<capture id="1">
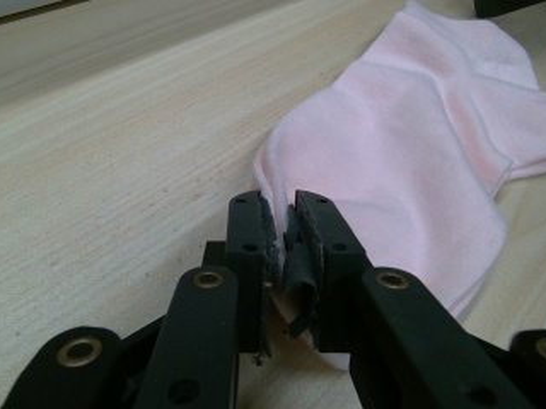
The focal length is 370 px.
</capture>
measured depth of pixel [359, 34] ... 190 millimetres.
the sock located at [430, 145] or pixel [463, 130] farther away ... Pixel [463, 130].
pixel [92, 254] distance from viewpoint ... 103 millimetres.
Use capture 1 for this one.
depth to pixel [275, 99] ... 152 millimetres.
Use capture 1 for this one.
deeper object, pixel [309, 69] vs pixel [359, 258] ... Pixel [309, 69].
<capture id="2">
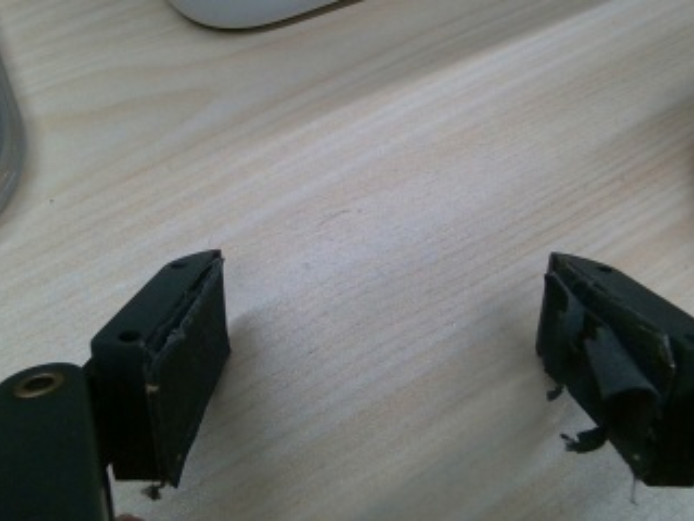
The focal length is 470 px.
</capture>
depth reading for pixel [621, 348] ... 71 millimetres.
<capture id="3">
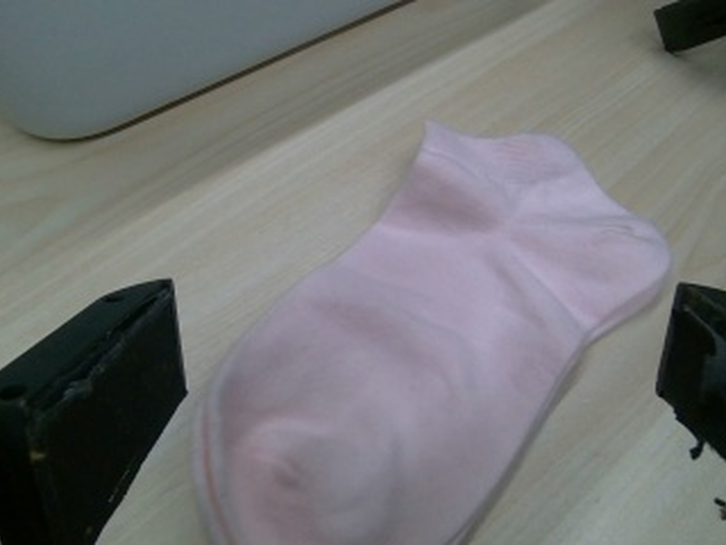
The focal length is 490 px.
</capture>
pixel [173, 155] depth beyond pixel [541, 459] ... 50 millimetres.
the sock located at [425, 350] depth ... 159 millimetres.
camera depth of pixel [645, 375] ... 162 millimetres.
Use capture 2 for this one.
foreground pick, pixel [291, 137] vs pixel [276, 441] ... Pixel [276, 441].
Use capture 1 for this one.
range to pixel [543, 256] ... 141 millimetres.
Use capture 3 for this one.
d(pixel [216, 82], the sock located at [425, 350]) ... 151 millimetres.
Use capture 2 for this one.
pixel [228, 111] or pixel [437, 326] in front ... Pixel [437, 326].
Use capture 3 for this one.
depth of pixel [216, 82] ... 219 millimetres.
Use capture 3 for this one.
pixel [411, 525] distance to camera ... 134 millimetres.
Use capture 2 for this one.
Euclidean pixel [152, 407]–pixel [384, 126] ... 103 millimetres.
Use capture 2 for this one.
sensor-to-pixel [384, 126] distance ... 139 millimetres.
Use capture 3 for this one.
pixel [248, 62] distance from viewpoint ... 216 millimetres.
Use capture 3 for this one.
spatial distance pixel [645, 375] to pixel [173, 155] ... 191 millimetres.
